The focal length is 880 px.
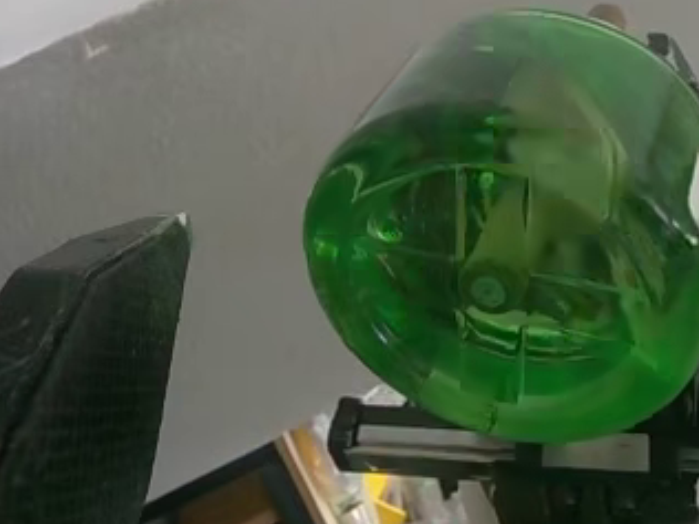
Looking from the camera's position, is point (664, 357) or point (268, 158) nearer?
point (664, 357)

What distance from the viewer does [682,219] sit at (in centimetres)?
8.4

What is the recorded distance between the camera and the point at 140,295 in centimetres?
9.3

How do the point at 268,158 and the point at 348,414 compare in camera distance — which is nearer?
the point at 348,414

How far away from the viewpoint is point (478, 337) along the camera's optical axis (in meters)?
0.094

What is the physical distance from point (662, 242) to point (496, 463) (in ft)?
0.292

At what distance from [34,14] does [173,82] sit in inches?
4.72

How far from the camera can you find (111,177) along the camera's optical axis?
2.152 feet

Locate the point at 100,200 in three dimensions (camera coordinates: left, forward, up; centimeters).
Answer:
(18.3, 66.3, 4.8)

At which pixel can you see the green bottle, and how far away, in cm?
[512,219], 8.6 cm

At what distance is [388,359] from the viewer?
0.318ft

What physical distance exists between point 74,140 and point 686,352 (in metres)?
0.605

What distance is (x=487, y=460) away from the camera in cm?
16.4

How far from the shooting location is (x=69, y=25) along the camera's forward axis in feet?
1.922

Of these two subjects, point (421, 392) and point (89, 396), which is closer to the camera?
point (89, 396)

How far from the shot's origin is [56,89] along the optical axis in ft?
2.038

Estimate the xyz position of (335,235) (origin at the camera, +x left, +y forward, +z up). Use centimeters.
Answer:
(0.2, 9.2, 0.3)
